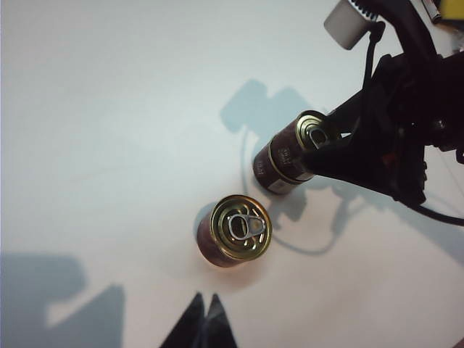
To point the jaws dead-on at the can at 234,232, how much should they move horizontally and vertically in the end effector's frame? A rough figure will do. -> right: 1 cm and down: 8 cm
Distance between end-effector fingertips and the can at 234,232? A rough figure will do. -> 16 cm
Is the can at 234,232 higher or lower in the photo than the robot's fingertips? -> higher
